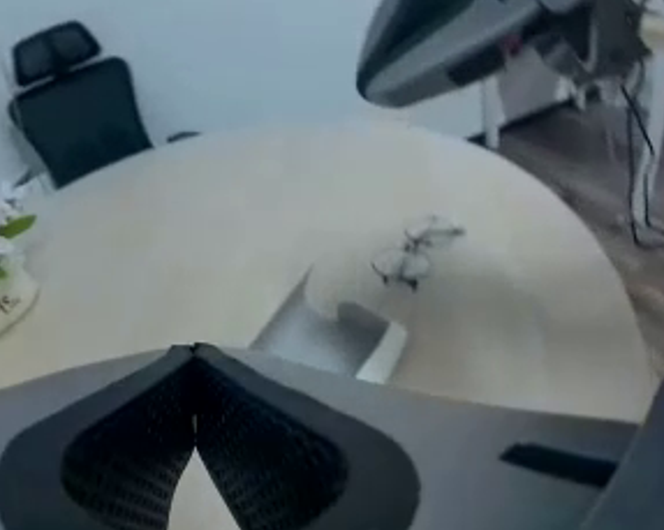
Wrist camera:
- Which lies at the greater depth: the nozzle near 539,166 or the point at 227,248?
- nozzle not found
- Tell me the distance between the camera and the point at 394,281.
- 360 millimeters
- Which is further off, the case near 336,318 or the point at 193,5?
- the point at 193,5
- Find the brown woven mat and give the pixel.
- no brown woven mat in view
